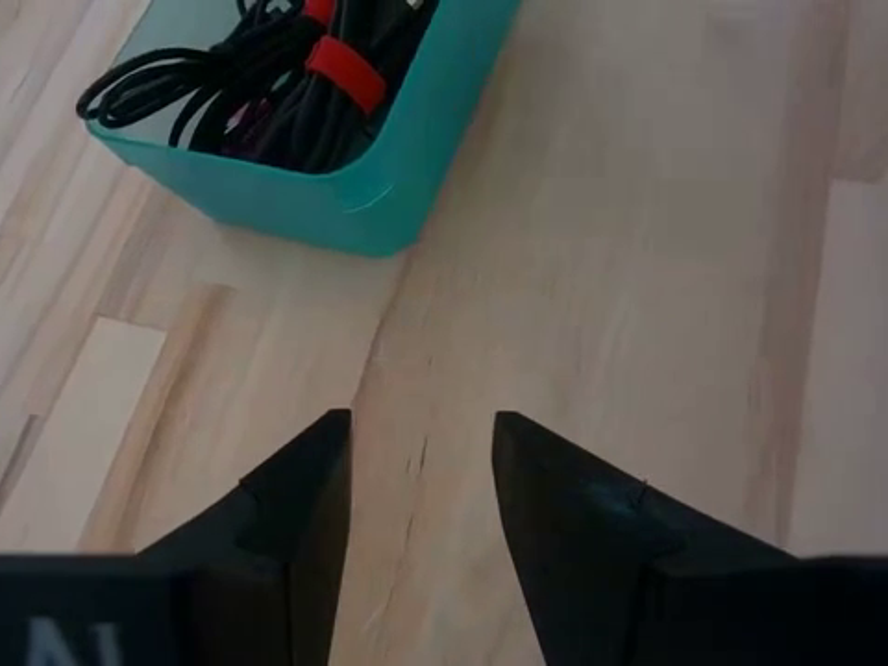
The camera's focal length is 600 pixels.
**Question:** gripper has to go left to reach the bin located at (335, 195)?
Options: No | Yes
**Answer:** Yes

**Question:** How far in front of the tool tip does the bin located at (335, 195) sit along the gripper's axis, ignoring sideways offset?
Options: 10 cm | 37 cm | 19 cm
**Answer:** 10 cm

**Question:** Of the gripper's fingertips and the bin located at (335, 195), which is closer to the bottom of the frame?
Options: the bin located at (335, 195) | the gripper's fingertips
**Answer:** the gripper's fingertips

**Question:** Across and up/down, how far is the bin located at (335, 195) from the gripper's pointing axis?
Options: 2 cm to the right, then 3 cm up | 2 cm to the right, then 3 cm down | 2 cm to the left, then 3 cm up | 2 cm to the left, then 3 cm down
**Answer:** 2 cm to the left, then 3 cm up

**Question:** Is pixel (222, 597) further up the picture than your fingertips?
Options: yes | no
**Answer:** no

